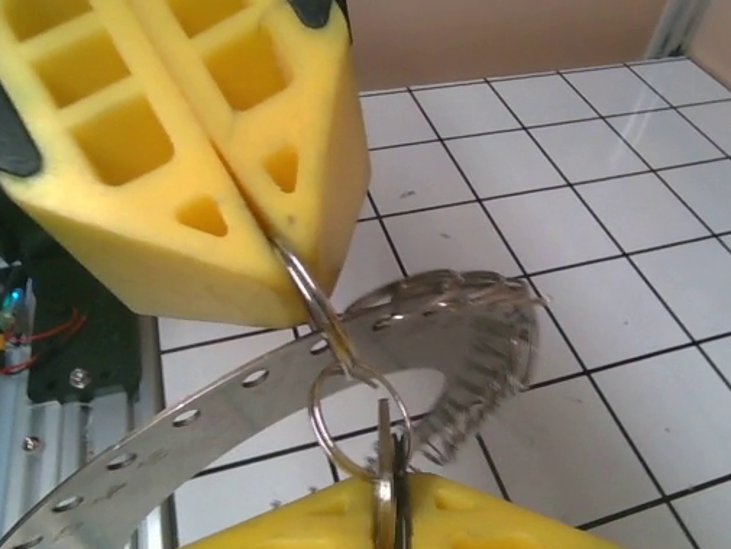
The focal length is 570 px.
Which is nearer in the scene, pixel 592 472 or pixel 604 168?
pixel 592 472

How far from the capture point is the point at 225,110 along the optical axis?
78 millimetres

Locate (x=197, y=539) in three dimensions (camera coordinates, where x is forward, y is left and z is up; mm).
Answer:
(330, 98, -155)

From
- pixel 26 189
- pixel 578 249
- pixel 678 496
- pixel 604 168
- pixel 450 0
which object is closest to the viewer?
pixel 26 189

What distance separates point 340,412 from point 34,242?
0.220 m

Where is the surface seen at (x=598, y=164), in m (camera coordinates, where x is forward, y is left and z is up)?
(0.592, -0.243, 0.114)

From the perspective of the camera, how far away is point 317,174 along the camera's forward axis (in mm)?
78

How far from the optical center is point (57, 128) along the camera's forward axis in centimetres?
7.5

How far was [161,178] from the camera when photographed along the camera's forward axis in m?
0.075

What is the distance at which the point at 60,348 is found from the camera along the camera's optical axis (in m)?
0.402

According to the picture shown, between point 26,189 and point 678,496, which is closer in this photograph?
point 26,189

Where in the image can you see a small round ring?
(317, 426)

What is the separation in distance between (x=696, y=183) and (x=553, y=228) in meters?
0.183

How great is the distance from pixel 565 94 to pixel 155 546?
629mm

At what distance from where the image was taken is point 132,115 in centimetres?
7.8

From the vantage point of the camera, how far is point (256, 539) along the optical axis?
0.227 ft

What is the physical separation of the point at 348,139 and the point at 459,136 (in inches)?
21.82

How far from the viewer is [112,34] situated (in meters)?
0.078
